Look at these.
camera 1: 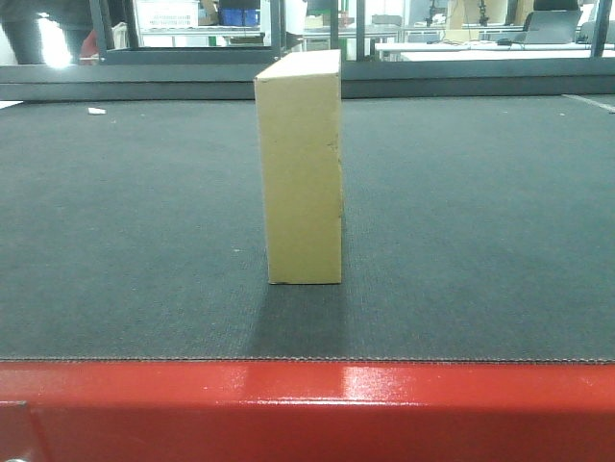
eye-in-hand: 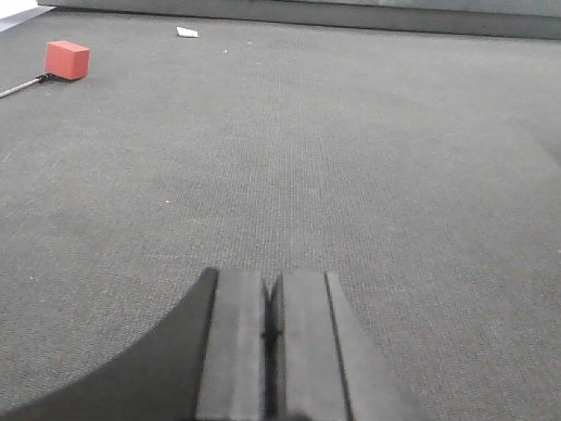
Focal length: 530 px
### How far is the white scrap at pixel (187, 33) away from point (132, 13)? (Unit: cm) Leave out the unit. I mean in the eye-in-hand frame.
22.2

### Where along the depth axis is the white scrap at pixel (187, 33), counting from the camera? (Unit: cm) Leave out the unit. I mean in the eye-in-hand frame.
85.6

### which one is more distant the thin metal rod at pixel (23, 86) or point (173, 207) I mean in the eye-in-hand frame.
thin metal rod at pixel (23, 86)

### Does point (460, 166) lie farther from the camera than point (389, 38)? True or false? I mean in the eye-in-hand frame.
False.

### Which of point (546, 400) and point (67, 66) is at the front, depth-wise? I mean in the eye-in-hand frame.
point (546, 400)

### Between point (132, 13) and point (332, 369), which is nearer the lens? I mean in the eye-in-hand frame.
point (332, 369)

